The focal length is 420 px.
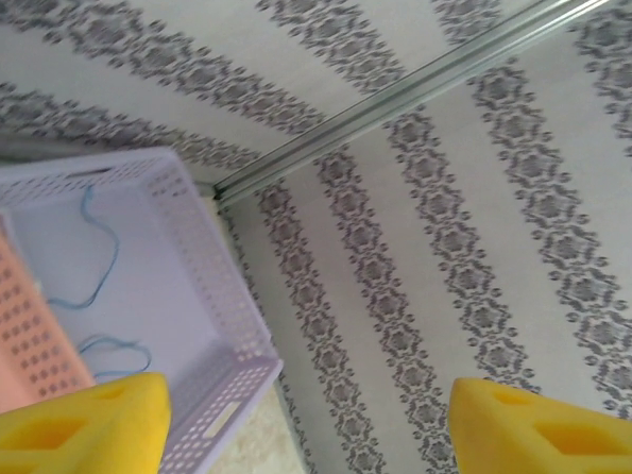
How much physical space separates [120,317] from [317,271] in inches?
13.43

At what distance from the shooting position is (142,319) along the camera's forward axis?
1.666 feet

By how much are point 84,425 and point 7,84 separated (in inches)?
16.06

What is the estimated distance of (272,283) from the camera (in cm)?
77.0

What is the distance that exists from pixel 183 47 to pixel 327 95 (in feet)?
0.815

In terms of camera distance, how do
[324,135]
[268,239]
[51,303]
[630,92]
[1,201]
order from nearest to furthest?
[1,201] → [51,303] → [630,92] → [324,135] → [268,239]

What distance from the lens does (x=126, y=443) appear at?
74 millimetres

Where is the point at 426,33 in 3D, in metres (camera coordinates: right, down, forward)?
(0.138, -0.255, 0.527)

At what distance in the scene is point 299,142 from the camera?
0.708 meters

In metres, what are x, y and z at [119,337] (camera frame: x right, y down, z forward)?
(-0.226, 0.116, 0.472)

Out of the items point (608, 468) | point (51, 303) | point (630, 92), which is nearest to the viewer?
point (608, 468)

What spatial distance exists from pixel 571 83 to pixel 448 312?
35.3cm

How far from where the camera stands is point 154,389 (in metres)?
0.086

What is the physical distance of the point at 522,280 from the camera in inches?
23.17

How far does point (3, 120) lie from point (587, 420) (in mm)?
505

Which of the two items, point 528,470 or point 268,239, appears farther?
point 268,239

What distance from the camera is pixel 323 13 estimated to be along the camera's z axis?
0.423 metres

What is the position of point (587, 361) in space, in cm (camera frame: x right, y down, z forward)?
(36.2, 16.6, 55.6)

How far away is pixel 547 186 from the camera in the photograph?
1.872 feet

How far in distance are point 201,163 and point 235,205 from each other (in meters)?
0.146

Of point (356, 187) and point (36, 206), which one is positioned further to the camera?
point (356, 187)

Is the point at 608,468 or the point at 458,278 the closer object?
the point at 608,468

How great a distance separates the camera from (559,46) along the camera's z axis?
1.831 feet
